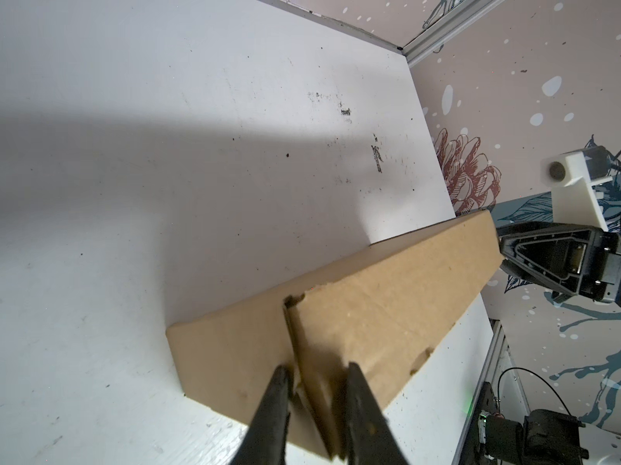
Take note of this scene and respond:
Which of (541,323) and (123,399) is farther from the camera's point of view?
(541,323)

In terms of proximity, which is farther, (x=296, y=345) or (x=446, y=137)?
(x=446, y=137)

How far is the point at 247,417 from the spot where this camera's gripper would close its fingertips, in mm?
56

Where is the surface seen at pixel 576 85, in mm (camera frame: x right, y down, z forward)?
(528, -273, 505)

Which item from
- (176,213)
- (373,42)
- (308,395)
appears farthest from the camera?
(373,42)

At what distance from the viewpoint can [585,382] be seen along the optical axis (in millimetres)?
636

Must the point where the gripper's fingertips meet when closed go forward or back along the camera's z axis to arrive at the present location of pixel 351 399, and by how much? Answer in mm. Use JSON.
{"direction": "back", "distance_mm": 17}

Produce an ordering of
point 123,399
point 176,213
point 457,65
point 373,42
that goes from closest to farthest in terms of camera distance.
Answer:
point 123,399, point 176,213, point 373,42, point 457,65

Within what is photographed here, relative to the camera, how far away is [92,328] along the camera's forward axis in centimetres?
17.5

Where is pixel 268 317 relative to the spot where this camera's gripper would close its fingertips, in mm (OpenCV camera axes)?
(-16, -20, 0)

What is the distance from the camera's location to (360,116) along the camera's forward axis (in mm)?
447

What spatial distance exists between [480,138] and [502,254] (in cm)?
49.4

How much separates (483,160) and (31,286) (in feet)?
2.628

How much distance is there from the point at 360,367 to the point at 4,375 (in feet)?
0.644

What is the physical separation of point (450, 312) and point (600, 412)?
85.8 centimetres

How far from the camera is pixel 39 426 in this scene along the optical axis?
0.503ft

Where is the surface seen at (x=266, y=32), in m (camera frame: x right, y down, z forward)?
(-0.056, -0.241, 0.334)

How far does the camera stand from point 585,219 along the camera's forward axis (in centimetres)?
27.4

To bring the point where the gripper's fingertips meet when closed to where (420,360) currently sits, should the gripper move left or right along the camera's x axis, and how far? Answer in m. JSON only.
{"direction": "right", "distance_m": 0.051}

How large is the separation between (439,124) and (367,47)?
0.305 metres

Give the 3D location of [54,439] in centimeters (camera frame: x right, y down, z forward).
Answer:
(-14.8, 11.2, 15.6)

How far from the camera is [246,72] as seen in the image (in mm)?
300

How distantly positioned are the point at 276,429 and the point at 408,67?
2.472 feet

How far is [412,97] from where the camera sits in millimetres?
617

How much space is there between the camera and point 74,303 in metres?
0.172

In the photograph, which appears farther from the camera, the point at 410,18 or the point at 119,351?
the point at 410,18

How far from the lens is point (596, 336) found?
0.595m
